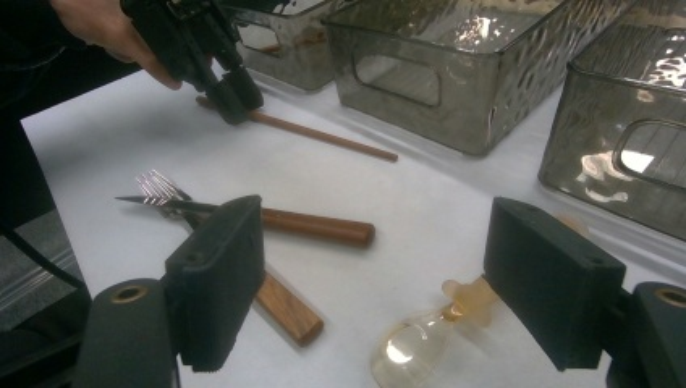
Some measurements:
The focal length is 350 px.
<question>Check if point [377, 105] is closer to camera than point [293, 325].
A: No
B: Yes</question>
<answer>A: No</answer>
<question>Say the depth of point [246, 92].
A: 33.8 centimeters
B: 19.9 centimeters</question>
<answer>A: 33.8 centimeters</answer>
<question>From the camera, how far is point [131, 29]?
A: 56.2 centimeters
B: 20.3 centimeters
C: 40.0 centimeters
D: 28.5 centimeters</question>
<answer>D: 28.5 centimeters</answer>
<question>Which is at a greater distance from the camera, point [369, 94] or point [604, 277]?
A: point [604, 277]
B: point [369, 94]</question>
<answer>B: point [369, 94]</answer>
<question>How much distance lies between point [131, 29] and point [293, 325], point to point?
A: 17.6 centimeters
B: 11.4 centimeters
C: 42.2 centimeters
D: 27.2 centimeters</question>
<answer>D: 27.2 centimeters</answer>
